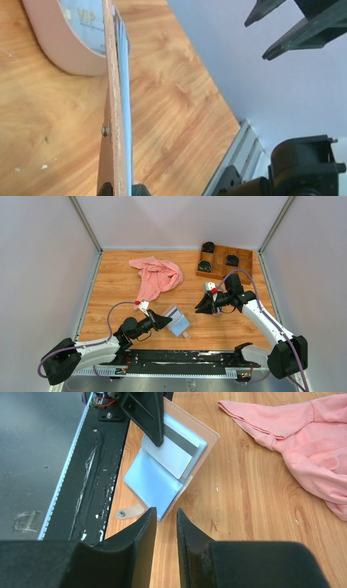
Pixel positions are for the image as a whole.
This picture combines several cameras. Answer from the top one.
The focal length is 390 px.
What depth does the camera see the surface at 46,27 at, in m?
0.350
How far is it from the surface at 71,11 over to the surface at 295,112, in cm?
54.0
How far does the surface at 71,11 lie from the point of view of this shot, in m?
0.364
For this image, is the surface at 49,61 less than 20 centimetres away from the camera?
no
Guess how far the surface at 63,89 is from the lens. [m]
0.363
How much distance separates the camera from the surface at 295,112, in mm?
780
